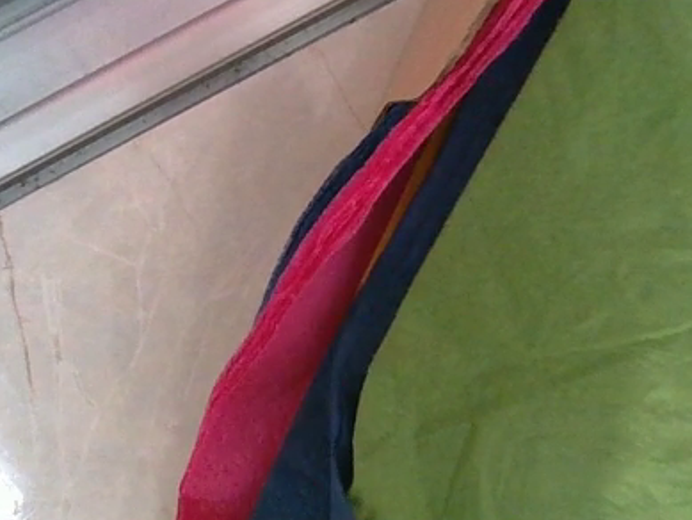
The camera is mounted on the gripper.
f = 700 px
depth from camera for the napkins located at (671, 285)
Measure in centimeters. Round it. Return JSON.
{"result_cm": 10}

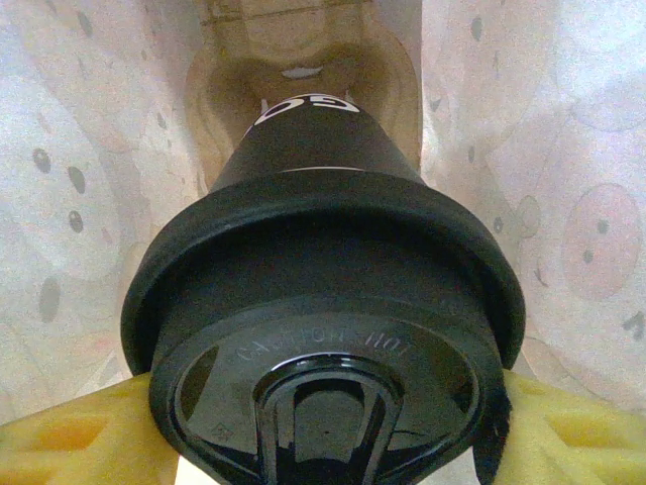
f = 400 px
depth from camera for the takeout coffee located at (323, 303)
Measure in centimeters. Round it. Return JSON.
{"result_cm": 6}

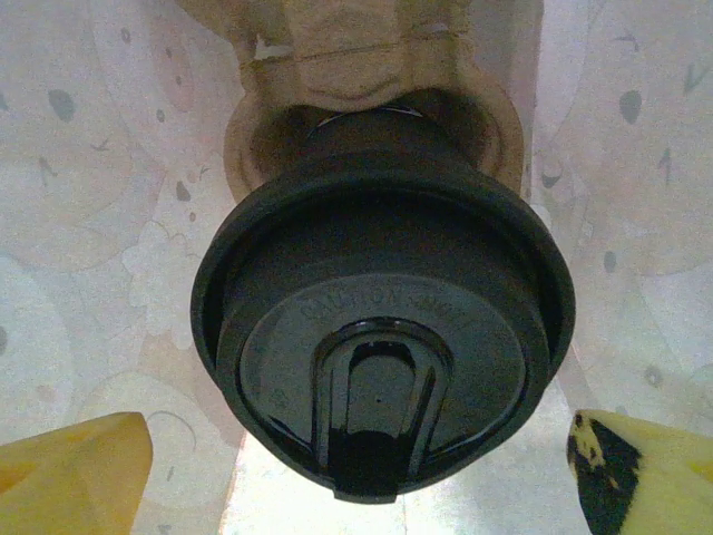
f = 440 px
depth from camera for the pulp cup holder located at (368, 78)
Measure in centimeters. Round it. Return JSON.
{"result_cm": 14}

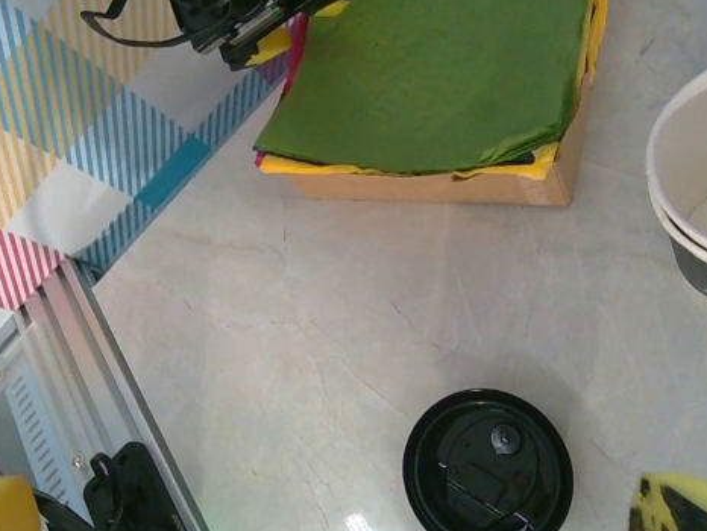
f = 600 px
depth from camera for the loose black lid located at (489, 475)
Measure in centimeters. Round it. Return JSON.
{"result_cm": 34}

